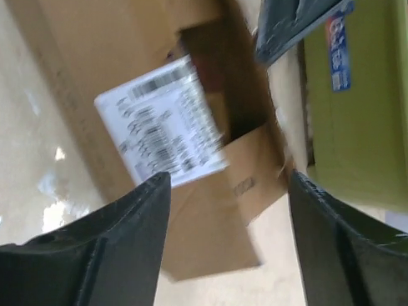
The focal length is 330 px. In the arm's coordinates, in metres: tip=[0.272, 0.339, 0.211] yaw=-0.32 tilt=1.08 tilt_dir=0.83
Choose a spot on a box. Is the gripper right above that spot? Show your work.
Box: pixel (83, 34)
Spot straight below the gripper: (101, 169)
Error right in the picture ≈ -0.044 m
Error up in the picture ≈ 0.083 m
Picture right, in the arm's axes = (cos(yaw), sin(yaw)) = (cos(-0.32), sin(-0.32)) = (0.949, -0.315)
Picture up, in the arm's axes = (-sin(yaw), cos(yaw)) = (0.315, 0.949)
Move = error right × picture right + error up × picture up = -0.044 × (0.949, -0.315) + 0.083 × (0.315, 0.949) = (-0.016, 0.093) m
New position = tip + move = (0.272, 0.339) + (-0.016, 0.093) = (0.256, 0.432) m
Distance to move = √((-0.016)² + 0.093²) = 0.094 m
Lined up (within 0.02 m)? 0.094 ≥ 0.02, so no
